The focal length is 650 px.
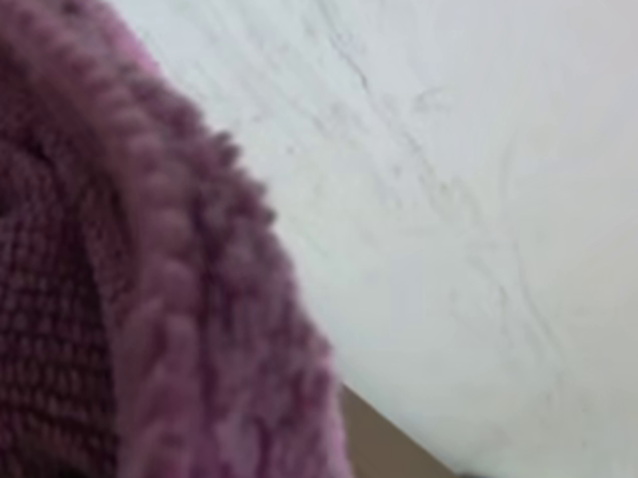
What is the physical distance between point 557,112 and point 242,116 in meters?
0.162

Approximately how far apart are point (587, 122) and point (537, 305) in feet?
0.569

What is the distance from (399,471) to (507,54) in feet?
1.365

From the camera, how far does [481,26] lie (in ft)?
1.044

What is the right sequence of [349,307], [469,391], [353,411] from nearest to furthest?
[349,307] → [353,411] → [469,391]

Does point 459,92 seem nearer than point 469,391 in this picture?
Yes

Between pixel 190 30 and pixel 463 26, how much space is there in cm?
12.8

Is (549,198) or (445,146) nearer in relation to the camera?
(445,146)

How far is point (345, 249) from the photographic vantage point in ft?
1.459

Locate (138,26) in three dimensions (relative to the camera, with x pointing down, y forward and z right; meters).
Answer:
(-0.104, 0.310, -0.089)

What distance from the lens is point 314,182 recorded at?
0.395m

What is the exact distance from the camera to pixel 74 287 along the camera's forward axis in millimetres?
70

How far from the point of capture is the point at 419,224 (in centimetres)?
42.6

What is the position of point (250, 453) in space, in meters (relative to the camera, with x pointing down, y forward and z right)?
(0.021, 0.063, -0.007)

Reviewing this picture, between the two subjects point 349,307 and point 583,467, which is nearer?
point 349,307

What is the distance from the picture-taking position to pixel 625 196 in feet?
1.337

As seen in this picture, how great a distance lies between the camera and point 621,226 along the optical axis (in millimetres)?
428

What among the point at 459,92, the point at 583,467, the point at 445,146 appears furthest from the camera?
the point at 583,467

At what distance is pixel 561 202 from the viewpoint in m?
0.412

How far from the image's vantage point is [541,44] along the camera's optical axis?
0.327 meters

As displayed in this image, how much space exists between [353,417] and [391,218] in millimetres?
214

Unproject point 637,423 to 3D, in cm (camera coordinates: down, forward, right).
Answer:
(17.1, 64.7, 28.8)
